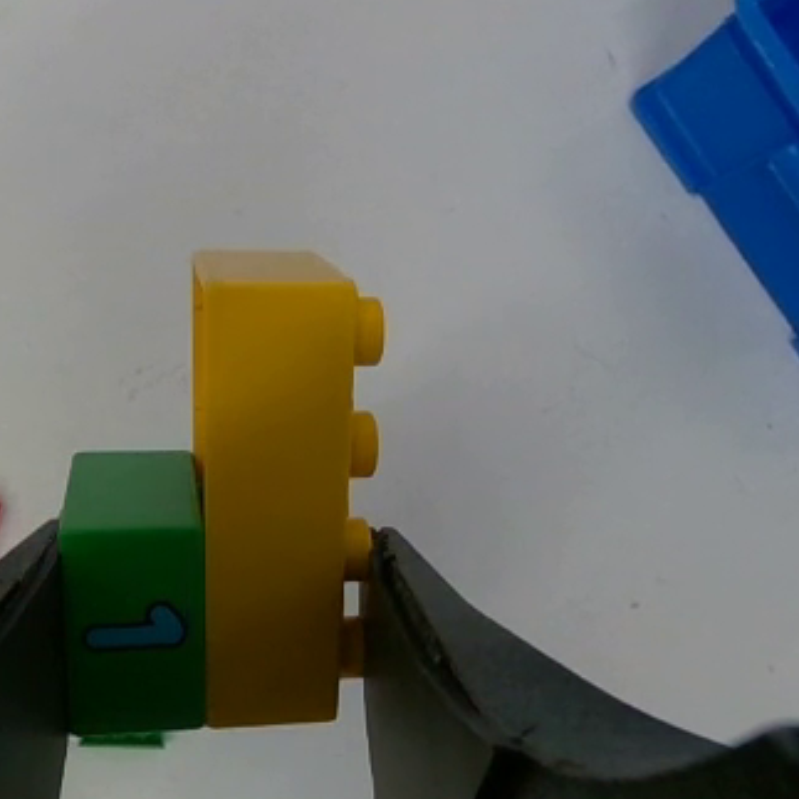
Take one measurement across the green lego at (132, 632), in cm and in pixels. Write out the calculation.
True size ≈ 4.2 cm
Endpoints: (132, 453), (132, 733)
Size in pixels = 733 − 453 = 280 px
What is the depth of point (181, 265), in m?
0.40
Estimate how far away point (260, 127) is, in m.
0.41
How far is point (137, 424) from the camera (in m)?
0.38
